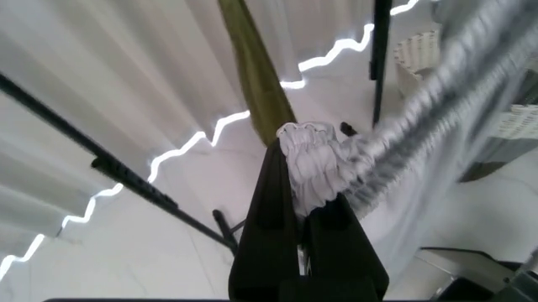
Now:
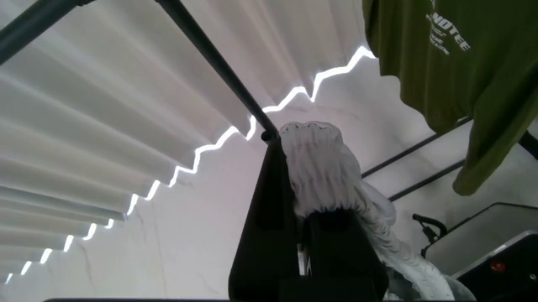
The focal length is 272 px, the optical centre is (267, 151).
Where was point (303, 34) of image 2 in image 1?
[197, 81]
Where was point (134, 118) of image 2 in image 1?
[0, 163]
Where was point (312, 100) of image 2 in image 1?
[213, 144]
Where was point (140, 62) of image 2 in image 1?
[4, 99]
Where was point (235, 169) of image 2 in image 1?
[132, 218]
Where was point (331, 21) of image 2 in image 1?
[222, 69]
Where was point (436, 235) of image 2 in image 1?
hidden
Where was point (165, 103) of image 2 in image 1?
[42, 146]
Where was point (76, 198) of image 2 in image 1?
out of view
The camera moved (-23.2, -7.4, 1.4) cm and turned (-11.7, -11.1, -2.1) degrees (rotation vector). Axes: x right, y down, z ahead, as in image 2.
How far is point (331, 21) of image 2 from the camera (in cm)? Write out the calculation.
Same point in image 1: (222, 69)
Lens distortion: small
Corrected for the turn = (222, 69) rotated by (11.7, 11.1, 2.1) degrees = (278, 4)
Shift in x = 278 − 331 = -53 px
Pixels from centre = 278 − 267 = 11 px
Depth = (focal length × move right − pixels from centre × move ahead) / shift = (272 × (-23.2) − 11 × 1.4) / (-53) = (-6310.4 − 15.4) / (-53) = -6325.8 / (-53) = 119.4 cm
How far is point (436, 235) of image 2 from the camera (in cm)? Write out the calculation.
Same point in image 1: hidden, so can't triangulate
Depth ≈ 99.3 cm
